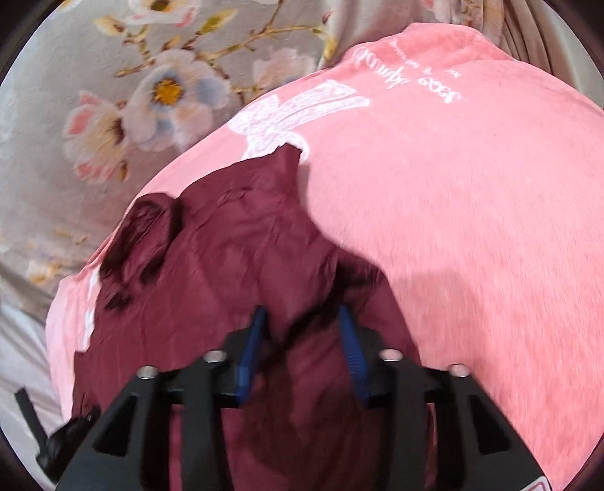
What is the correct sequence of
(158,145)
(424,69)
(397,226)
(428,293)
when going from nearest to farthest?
(428,293) < (397,226) < (424,69) < (158,145)

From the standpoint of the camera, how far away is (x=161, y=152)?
0.398 metres

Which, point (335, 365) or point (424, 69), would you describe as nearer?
point (335, 365)

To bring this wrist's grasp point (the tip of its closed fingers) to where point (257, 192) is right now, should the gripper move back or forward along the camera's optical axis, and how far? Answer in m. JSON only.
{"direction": "forward", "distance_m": 0.036}

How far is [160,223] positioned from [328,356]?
298mm

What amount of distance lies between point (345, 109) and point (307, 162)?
9.9 centimetres

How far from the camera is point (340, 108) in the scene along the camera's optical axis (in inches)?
10.22

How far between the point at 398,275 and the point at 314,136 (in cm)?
19.0

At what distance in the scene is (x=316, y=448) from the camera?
0.083 metres

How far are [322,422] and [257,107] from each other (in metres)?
0.460

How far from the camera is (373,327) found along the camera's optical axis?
4.10 inches

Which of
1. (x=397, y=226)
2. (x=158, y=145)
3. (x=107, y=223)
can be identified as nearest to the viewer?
(x=397, y=226)

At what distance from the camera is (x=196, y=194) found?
0.256 meters

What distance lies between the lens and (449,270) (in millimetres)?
114

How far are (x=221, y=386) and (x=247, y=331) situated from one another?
3.2cm

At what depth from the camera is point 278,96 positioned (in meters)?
0.363

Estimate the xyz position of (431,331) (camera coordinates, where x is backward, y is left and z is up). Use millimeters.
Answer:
(-103, -66, -40)

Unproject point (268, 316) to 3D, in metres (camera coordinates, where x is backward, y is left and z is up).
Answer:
(-0.117, 0.018, -0.033)

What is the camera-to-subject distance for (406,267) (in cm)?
12.9

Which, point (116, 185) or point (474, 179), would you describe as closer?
point (474, 179)

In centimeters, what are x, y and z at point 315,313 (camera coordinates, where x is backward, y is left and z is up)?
(-11.8, -0.6, -3.1)

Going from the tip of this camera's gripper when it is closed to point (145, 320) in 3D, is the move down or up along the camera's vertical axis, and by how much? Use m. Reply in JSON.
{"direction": "down", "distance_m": 0.034}

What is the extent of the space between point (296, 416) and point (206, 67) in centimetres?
49.4

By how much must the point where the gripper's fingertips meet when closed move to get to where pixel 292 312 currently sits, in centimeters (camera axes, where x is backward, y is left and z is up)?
(1.9, 0.6, 0.8)

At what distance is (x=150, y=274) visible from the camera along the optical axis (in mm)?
232

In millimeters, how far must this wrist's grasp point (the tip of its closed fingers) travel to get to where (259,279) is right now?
34

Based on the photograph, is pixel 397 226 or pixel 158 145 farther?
pixel 158 145
